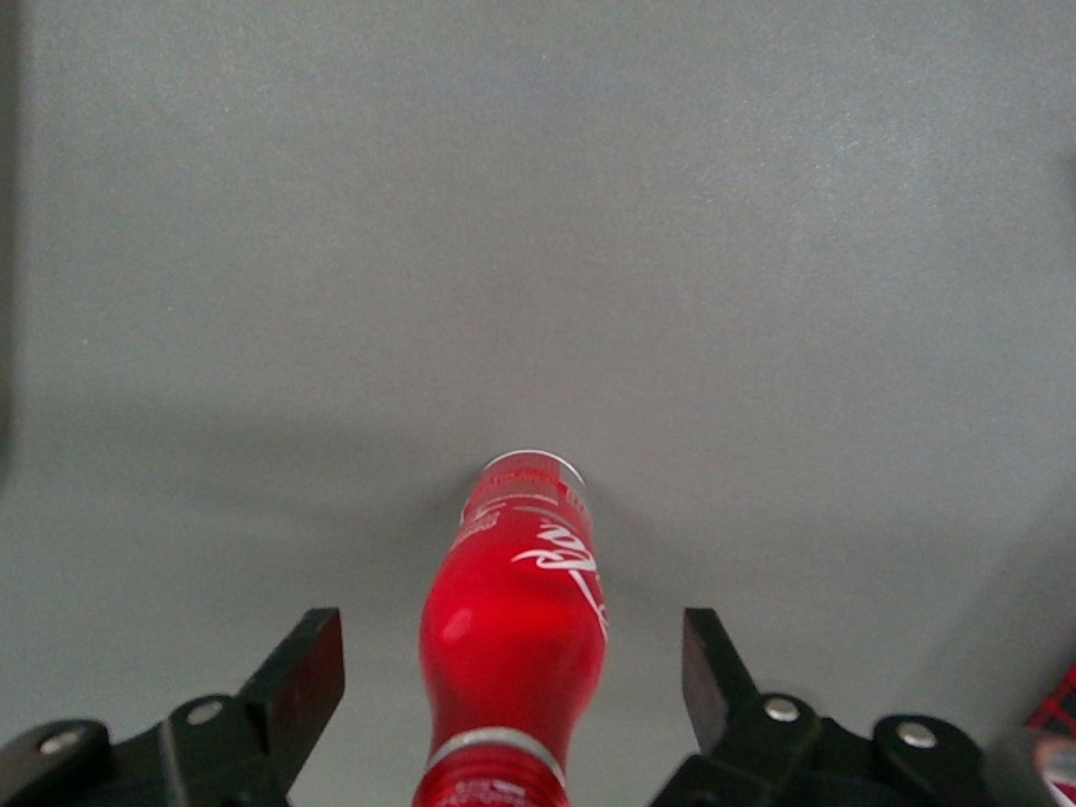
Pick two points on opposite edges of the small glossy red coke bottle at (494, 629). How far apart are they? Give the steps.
Real size ≈ 4.9 cm
Endpoints: (421, 626), (606, 634)
Size in pixels = √((606 - 421)² + (634 - 626)²) = 185 px
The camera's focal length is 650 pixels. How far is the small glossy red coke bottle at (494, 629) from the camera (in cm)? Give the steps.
Distance from the camera = focal length × real size / size in pixels = 650 × 4.9 / 185 = 17.2 cm
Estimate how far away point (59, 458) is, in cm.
28.1
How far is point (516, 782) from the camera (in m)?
0.116
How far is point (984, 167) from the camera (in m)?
0.265
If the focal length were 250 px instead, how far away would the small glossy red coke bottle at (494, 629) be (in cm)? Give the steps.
Distance from the camera = focal length × real size / size in pixels = 250 × 4.9 / 185 = 6.6 cm
